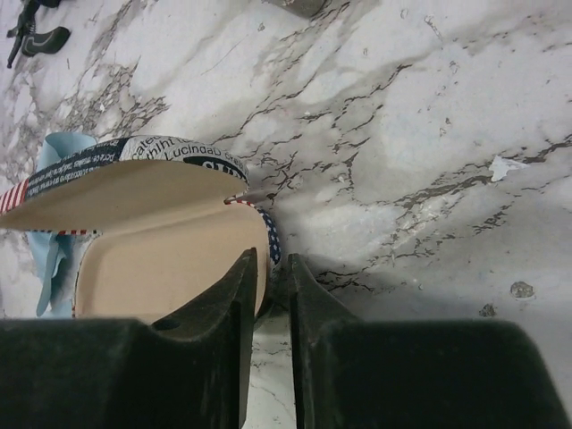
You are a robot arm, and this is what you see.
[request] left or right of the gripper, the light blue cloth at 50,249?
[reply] Easy: left.
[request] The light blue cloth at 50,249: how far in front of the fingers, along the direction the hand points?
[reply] About 0.076 meters along the axis.
